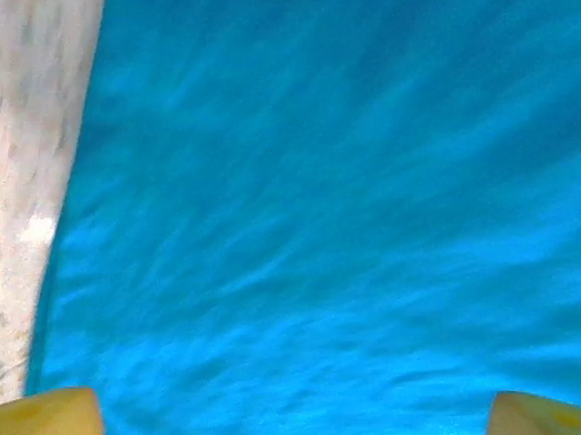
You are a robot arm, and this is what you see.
| Euclidean the surface at (x=299, y=194)–the surface at (x=282, y=59) | 3.5 centimetres. |
| depth to the surface at (x=16, y=311) | 14.9 centimetres. |
| lens-to-surface at (x=406, y=378) distance | 17.0 centimetres. |
| distance to the surface at (x=262, y=264) minus distance to the surface at (x=282, y=59) | 2.2 centimetres. |
| measured depth of the surface at (x=465, y=155) | 14.1 centimetres. |
| the surface at (x=67, y=284) depth from viewpoint | 14.7 centimetres. |
| the surface at (x=299, y=194) depth (from camera) | 14.1 centimetres. |
